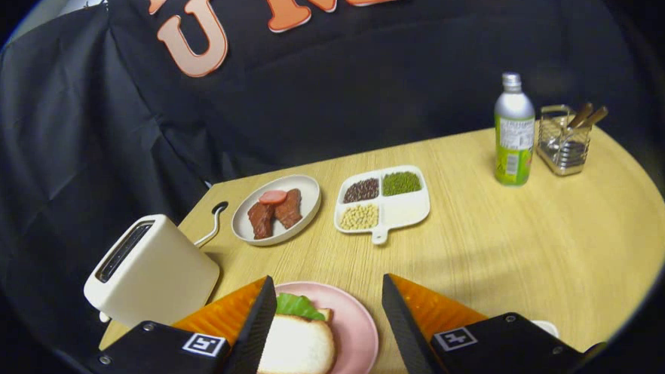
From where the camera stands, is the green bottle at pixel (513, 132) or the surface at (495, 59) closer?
The green bottle at pixel (513, 132).

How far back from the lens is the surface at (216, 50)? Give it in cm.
59.7 cm.

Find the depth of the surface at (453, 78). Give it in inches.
19.5 in.

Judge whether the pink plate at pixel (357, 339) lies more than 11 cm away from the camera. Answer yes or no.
Yes.

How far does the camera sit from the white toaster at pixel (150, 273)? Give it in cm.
25.2 cm.

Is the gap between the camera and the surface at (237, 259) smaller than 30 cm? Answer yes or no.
No.

